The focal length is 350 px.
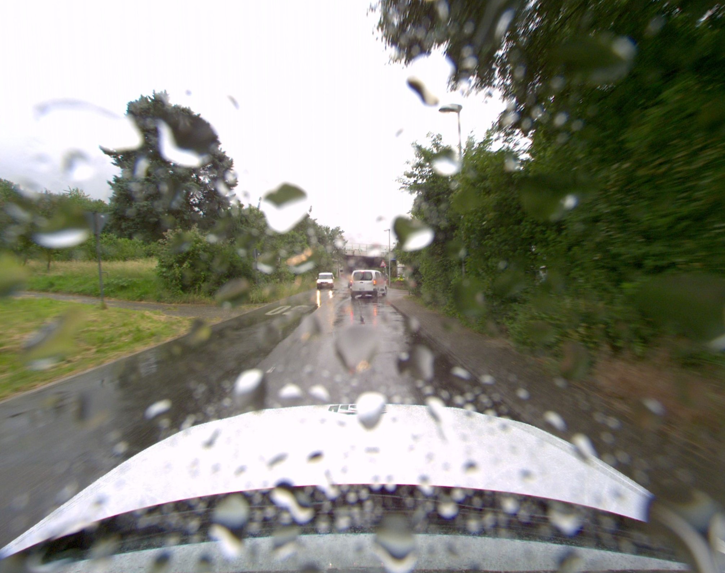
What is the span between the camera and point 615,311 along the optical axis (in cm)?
459

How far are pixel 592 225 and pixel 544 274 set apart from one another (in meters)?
1.31

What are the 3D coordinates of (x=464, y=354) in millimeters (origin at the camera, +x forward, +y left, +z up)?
(6047, -1716, -1136)

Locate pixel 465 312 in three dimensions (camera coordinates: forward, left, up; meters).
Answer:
(9.83, -2.82, -0.71)

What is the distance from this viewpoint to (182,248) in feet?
56.8

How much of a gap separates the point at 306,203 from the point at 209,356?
4354 centimetres

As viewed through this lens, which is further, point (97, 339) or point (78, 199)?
point (78, 199)

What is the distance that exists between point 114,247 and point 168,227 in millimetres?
32398

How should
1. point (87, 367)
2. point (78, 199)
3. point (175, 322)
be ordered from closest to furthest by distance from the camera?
point (87, 367) < point (175, 322) < point (78, 199)

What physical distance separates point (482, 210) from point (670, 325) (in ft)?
13.0

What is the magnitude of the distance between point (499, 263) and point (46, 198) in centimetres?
2975

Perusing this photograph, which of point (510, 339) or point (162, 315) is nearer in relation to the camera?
point (510, 339)

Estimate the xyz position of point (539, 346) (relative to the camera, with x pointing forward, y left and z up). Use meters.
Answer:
(5.25, -2.59, -0.86)

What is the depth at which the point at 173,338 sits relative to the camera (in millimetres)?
8944

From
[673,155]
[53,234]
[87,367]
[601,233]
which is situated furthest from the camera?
[53,234]

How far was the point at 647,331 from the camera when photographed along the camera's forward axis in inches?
176

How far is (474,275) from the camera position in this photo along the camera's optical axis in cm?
880

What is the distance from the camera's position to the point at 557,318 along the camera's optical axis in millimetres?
5153

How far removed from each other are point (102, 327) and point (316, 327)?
17.2 ft

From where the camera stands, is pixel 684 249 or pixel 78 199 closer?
pixel 684 249

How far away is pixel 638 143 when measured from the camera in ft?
12.8

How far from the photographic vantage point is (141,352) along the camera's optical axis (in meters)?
7.35

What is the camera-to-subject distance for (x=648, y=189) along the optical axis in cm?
419
